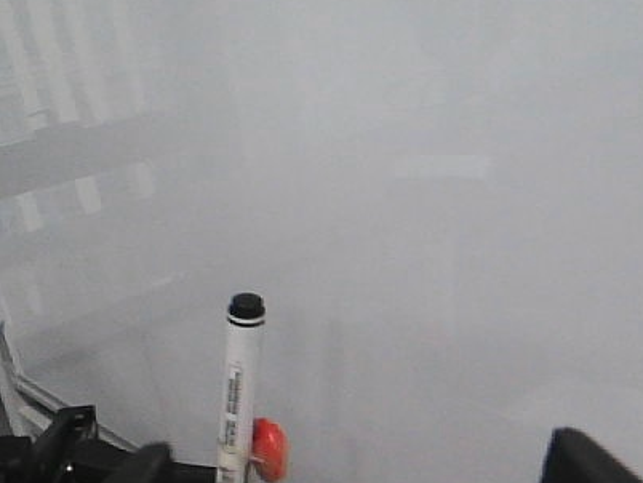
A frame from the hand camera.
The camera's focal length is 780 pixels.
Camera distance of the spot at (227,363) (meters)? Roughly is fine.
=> about 0.31m
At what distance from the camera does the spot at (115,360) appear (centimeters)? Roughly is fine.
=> about 61cm
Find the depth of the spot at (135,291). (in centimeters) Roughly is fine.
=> about 54cm
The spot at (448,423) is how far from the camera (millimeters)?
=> about 333mm
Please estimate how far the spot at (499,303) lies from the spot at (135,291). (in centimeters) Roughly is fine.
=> about 32cm
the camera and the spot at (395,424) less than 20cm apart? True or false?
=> false
